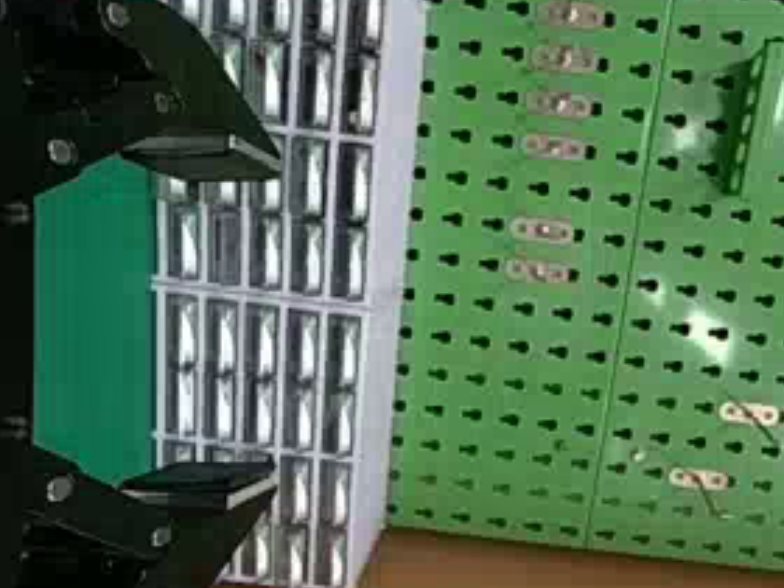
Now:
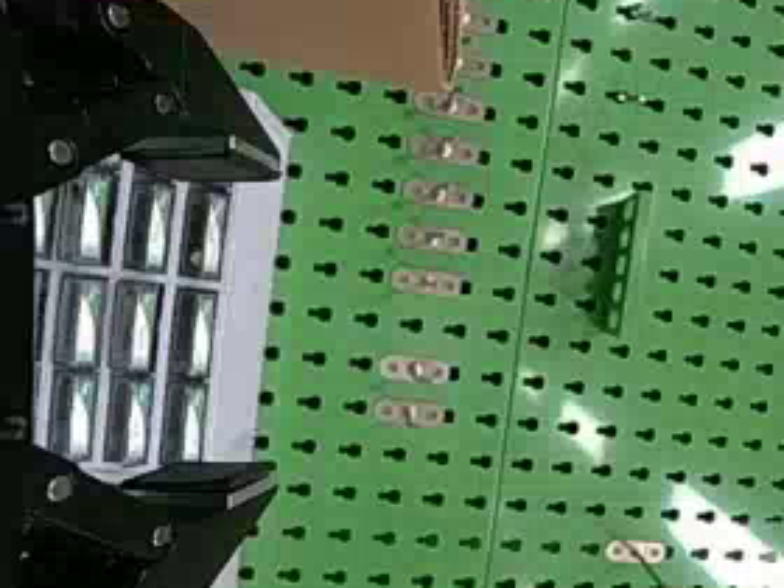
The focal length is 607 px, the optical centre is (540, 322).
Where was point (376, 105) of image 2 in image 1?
out of view
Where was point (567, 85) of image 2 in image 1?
out of view
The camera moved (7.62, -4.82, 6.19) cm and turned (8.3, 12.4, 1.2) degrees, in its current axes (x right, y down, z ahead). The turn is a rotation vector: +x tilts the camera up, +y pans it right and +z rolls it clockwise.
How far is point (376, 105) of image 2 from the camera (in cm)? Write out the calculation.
In image 1: out of view, so can't triangulate
Estimated depth: about 69.2 cm
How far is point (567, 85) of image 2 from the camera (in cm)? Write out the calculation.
In image 1: out of view, so can't triangulate
Estimated depth: about 74.1 cm
